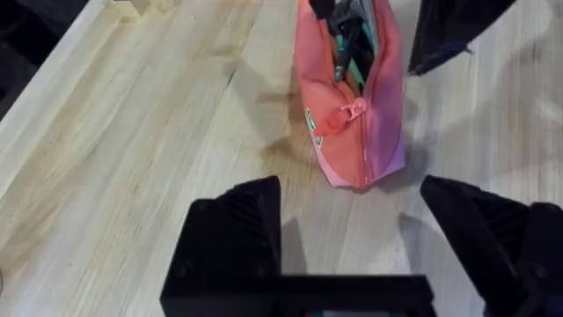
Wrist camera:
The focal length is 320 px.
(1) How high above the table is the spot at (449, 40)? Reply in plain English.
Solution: It's 20 centimetres up.
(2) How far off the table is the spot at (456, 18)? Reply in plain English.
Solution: Its height is 21 centimetres.
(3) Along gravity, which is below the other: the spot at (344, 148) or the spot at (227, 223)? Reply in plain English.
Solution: It's the spot at (344, 148).
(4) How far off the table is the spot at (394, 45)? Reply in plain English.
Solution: It's 8 centimetres up.
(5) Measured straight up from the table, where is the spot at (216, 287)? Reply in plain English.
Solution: Its height is 22 centimetres.
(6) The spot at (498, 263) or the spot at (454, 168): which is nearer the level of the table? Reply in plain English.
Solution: The spot at (454, 168) is lower.
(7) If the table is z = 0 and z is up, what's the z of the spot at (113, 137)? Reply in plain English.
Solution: It's 0 centimetres up.
